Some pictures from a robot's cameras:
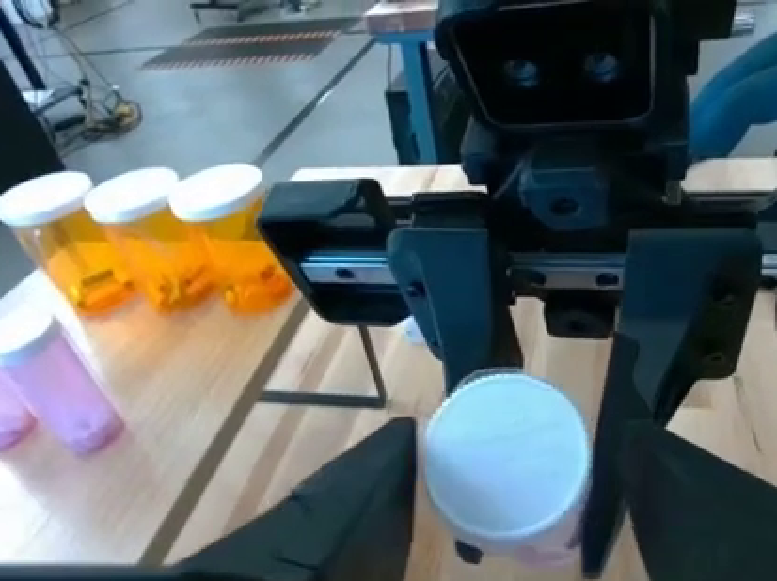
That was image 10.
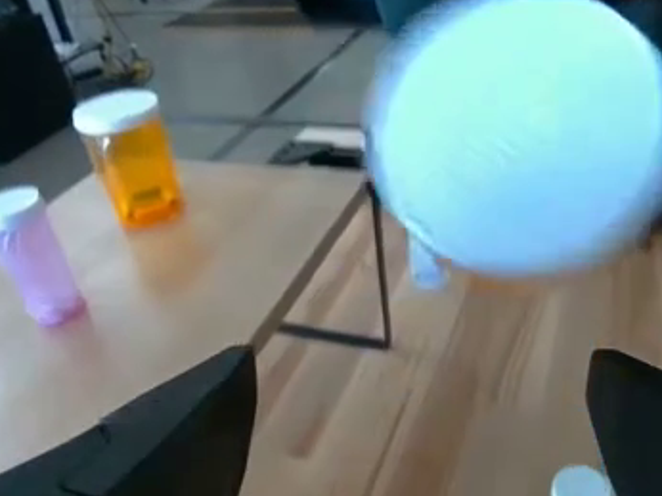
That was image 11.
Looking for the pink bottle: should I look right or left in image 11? left
